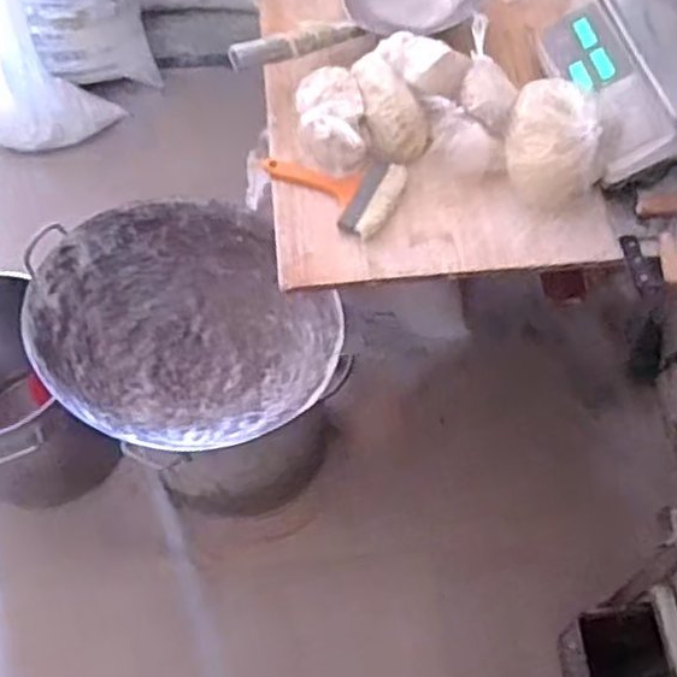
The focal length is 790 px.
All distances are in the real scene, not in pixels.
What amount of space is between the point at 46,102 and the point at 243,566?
4.115ft

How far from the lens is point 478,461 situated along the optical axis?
175.8 centimetres

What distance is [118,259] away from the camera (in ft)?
4.844

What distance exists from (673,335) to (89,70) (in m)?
1.562

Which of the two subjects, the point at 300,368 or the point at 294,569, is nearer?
the point at 300,368

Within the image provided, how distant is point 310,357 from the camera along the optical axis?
4.713 ft

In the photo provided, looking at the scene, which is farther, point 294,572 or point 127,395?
point 294,572

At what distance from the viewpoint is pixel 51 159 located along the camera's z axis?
2.078 meters

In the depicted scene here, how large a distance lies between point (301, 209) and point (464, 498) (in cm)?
86.4

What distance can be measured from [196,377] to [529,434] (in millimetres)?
770

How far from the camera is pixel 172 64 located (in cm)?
232.0

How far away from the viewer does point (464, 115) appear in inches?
46.05

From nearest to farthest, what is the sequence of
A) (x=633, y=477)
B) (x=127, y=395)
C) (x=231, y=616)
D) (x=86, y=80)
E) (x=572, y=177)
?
(x=572, y=177) → (x=127, y=395) → (x=231, y=616) → (x=633, y=477) → (x=86, y=80)

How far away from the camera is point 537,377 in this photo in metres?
1.795

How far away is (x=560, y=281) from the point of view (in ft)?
6.068

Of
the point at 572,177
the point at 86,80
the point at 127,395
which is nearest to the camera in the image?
the point at 572,177

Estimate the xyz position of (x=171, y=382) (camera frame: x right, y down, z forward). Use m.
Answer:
(-0.300, 0.085, 1.454)

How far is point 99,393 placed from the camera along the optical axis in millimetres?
1371

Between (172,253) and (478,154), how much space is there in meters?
0.620

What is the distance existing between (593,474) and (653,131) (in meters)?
0.844

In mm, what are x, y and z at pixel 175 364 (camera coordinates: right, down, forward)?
(-298, 53, 1485)

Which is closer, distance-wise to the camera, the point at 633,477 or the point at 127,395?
the point at 127,395

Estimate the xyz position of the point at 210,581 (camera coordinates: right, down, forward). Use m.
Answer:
(-0.259, 0.491, 1.562)
